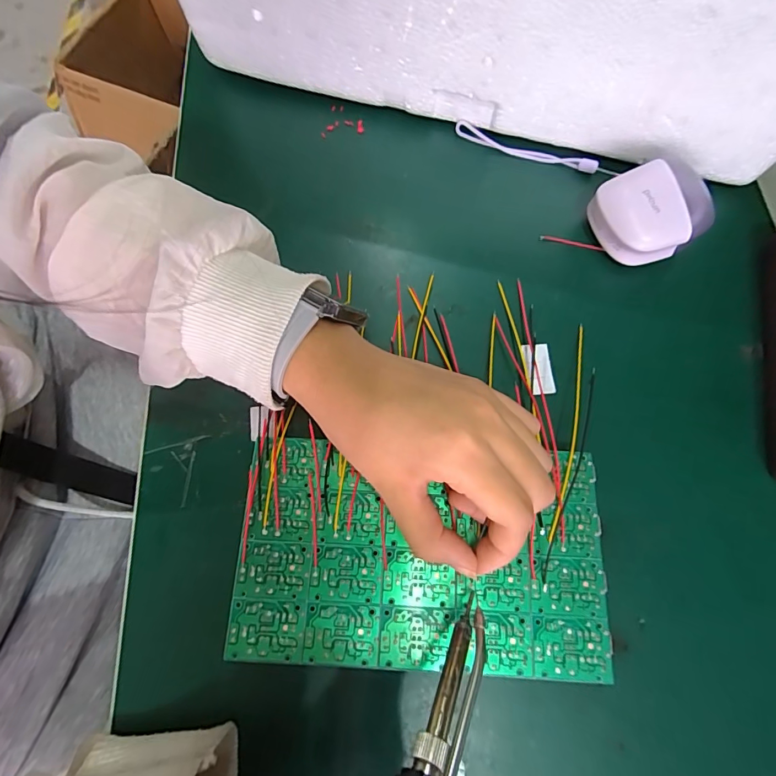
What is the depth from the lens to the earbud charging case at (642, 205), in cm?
24.7
